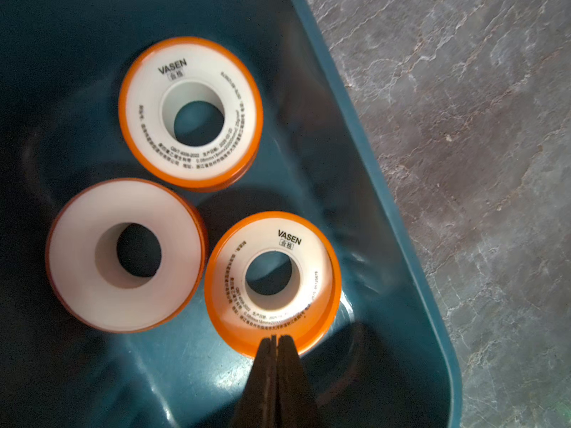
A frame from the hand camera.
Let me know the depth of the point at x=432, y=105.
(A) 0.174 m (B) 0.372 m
(A)
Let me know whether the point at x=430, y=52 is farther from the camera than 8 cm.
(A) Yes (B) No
(A)
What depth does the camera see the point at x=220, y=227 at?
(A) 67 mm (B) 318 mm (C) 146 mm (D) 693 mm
(C)
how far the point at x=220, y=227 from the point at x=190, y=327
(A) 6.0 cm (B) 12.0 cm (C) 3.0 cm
(A)
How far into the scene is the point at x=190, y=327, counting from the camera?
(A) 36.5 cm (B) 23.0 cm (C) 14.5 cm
(C)
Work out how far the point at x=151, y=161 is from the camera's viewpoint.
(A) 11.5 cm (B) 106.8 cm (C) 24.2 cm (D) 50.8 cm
(A)
